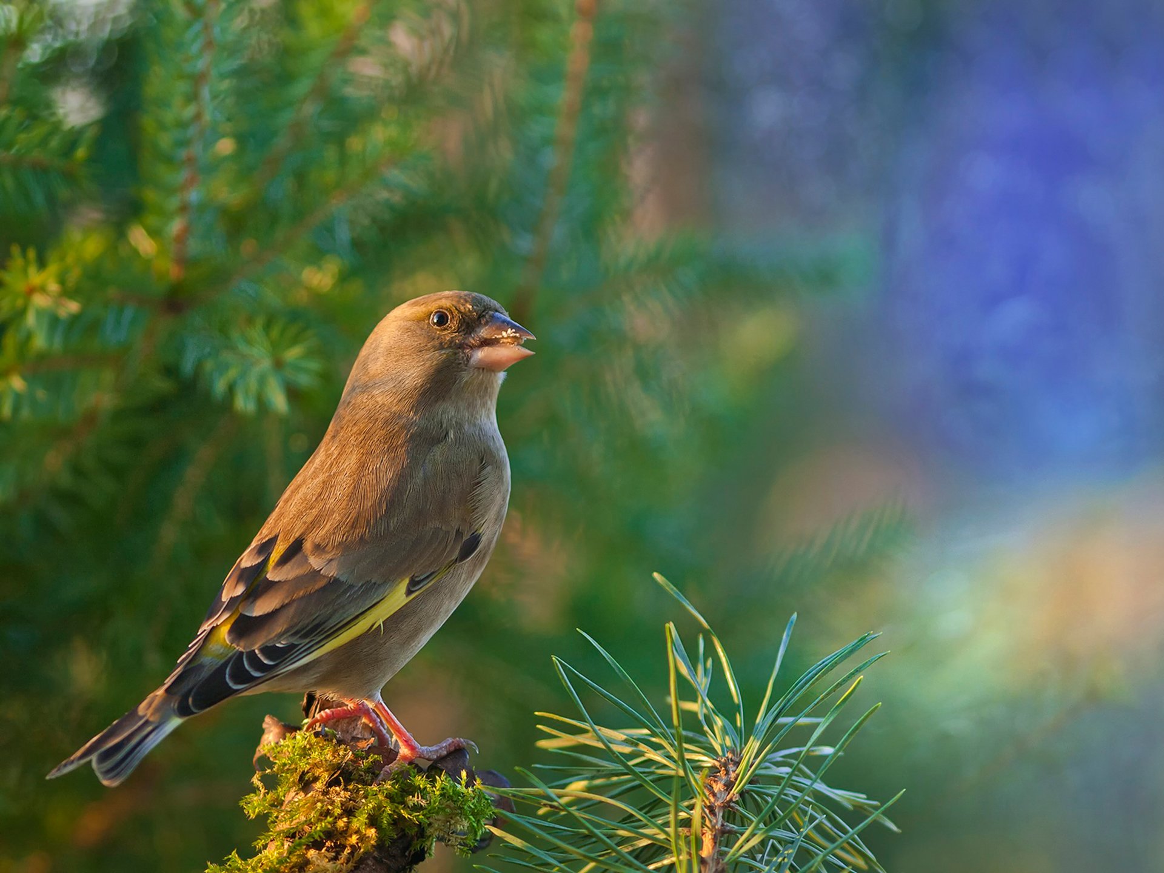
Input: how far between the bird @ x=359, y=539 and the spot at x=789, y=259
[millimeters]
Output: approximately 176mm
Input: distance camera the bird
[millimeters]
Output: approximately 333mm
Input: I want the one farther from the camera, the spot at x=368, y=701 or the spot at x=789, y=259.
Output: the spot at x=789, y=259
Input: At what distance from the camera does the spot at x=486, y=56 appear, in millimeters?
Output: approximately 417mm
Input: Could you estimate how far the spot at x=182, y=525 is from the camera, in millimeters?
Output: approximately 364mm
